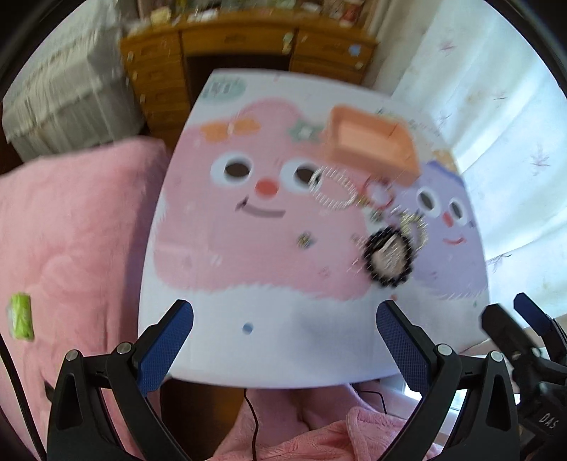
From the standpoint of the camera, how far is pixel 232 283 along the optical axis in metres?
0.275

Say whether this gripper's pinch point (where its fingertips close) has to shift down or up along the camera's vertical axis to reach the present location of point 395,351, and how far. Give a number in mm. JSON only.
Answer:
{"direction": "down", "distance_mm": 18}

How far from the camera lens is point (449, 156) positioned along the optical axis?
0.433 meters

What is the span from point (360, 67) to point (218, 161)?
86.9cm

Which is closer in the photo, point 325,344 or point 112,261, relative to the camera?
point 325,344

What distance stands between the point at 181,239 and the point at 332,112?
345 mm

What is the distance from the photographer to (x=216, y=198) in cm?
31.1

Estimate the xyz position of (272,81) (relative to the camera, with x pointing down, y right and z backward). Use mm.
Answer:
(-389, -24, -430)

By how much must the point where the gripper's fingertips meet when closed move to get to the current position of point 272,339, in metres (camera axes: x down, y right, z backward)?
(0.091, -0.013, -0.127)

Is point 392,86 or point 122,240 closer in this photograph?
point 122,240

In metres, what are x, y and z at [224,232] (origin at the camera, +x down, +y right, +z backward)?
(-0.011, -0.080, -0.296)

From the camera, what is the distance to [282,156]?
0.349 metres

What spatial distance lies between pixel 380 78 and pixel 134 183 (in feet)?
3.088

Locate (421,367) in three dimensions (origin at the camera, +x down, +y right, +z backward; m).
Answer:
(0.050, 0.055, -0.062)

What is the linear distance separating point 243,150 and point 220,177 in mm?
67

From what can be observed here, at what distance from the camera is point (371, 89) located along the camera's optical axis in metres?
0.723

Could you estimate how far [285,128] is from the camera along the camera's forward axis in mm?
373

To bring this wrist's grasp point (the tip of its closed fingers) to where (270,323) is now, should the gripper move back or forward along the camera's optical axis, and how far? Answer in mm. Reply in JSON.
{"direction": "forward", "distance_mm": 134}

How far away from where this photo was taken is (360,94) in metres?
0.455

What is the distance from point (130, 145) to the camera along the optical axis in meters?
0.478

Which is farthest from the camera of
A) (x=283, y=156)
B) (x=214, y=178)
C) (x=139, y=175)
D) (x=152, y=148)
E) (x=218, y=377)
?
(x=152, y=148)

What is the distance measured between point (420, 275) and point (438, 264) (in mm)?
55

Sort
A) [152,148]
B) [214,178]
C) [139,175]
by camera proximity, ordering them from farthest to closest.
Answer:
[152,148] → [139,175] → [214,178]

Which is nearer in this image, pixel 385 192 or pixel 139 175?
pixel 385 192

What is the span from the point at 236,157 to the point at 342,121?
0.760 ft

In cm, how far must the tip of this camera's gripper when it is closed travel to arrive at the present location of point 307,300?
15.8

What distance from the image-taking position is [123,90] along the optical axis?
2.403ft
